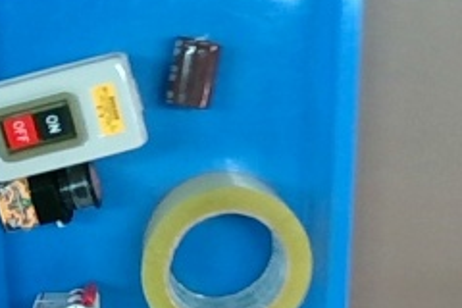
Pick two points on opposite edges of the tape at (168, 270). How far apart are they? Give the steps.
Physical size ~ 11.2 cm
Edge pixels: (141, 259), (312, 259)
Size in the image = 312 - 141 = 171 px
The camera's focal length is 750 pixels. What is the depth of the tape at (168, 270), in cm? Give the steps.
Depth = focal length * physical size / size in the image = 750 * 11.2 / 171 = 49.1 cm
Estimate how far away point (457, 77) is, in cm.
50.2
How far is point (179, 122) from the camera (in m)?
0.506
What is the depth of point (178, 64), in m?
0.472
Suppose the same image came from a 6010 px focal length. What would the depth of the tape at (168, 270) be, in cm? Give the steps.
Depth = focal length * physical size / size in the image = 6010 * 11.2 / 171 = 393.6 cm
